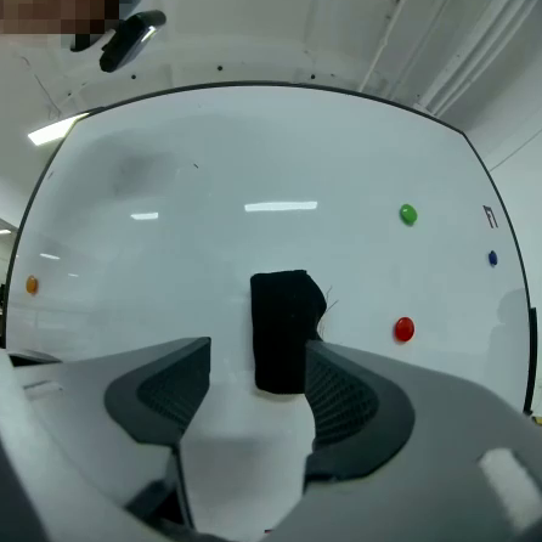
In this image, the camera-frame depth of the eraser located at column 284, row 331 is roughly 16.3 centimeters.
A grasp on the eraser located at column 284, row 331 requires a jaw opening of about 6.2 centimeters.
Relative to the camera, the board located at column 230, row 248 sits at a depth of 21.6 centimeters.
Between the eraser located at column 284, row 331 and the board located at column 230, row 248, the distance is 11.1 centimeters.
